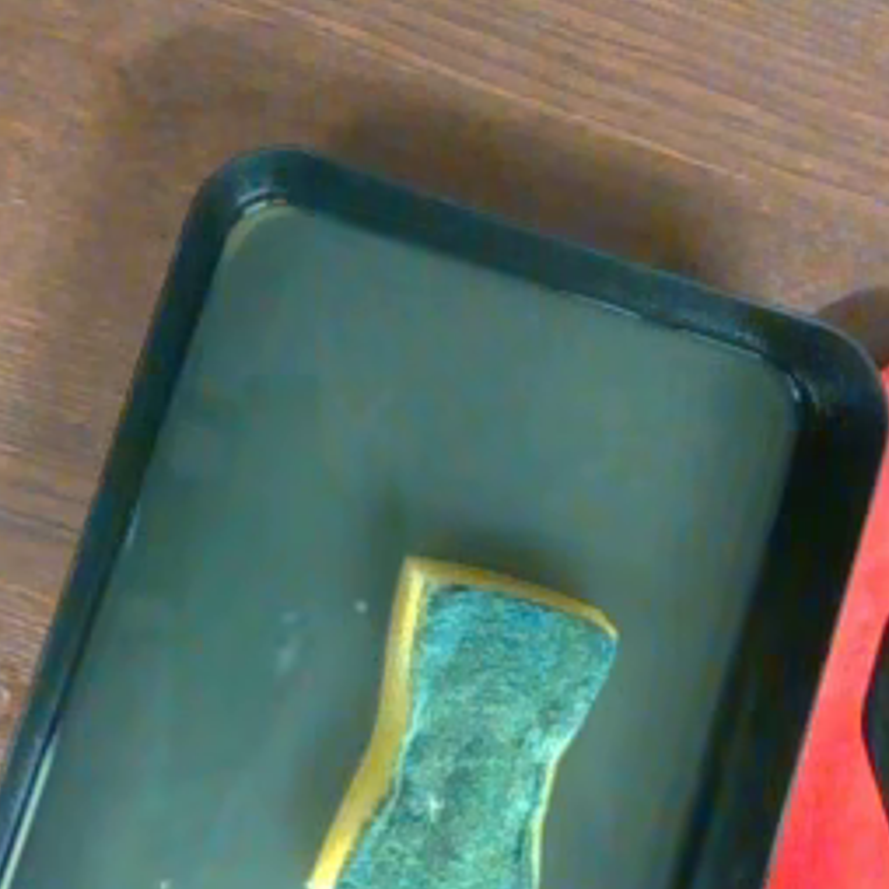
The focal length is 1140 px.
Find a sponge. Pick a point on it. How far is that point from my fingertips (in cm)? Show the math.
Where the fingertips would meet: at (307, 680), depth: about 9.5 cm
Sponge: at (498, 649), depth: about 29.3 cm
Forward = object depth - fingertip depth = 29.3 - 9.5 = 19.8 cm
Right of the fingertips: about 4.7 cm
Down from the fingertips: about 6.2 cm
Total distance = sqrt(forward^2 + right^2 + down^2) = sqrt(19.8^2 + 4.7^2 + 6.2^2) = 21.3 cm
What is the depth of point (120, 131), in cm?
33.5
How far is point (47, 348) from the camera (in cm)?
32.6
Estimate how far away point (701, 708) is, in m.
0.316
